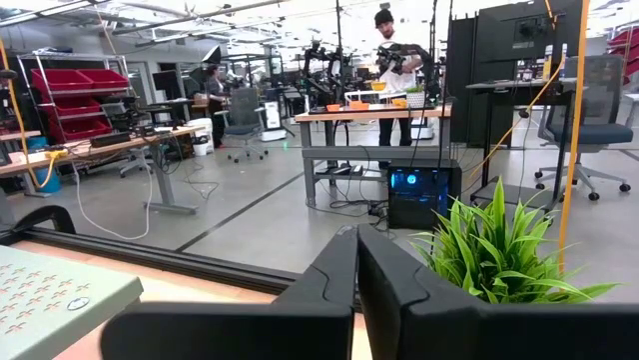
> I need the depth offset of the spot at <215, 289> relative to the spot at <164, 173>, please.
-8.6 ft
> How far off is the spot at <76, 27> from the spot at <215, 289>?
20.5 ft
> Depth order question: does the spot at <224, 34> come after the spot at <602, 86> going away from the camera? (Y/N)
Y
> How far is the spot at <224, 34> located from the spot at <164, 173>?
11.6 ft
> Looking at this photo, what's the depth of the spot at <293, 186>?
11.7 ft
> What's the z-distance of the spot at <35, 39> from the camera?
15.1 ft
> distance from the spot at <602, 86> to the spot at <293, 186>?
9.4 ft
